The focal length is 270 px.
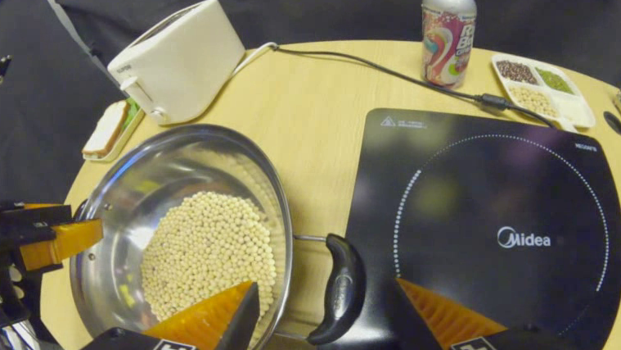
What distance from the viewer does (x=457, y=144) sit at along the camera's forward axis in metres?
0.203

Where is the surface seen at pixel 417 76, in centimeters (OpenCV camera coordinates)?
(14.9, -15.9, 32.7)

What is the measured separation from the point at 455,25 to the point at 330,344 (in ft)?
1.170

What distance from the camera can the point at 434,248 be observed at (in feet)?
0.534

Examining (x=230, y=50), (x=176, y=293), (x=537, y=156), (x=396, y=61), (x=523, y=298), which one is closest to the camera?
(x=523, y=298)

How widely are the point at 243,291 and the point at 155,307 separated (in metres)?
0.160

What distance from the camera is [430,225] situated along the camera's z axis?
6.81 inches

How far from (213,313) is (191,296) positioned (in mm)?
130

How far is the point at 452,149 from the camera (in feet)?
0.661

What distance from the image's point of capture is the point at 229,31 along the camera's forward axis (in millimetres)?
402

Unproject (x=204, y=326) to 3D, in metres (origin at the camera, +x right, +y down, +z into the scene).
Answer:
(-0.047, 0.074, 0.091)

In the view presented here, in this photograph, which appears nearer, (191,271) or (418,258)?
(418,258)

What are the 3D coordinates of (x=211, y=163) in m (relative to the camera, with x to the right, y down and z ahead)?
(-0.095, -0.013, 0.241)

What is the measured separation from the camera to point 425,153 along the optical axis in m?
0.207

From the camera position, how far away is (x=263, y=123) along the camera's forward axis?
1.101 feet

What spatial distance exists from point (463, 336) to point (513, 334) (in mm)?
22

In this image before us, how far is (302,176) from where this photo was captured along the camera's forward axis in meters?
0.271

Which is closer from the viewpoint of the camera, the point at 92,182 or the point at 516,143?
the point at 516,143

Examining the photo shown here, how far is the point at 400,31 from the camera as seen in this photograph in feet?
1.506

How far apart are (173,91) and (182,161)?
152 mm

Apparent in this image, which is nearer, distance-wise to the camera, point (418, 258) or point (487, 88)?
point (418, 258)

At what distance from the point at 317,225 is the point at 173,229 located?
0.153 m

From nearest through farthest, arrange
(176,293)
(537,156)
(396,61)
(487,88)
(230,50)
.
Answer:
(537,156) < (176,293) < (487,88) < (396,61) < (230,50)
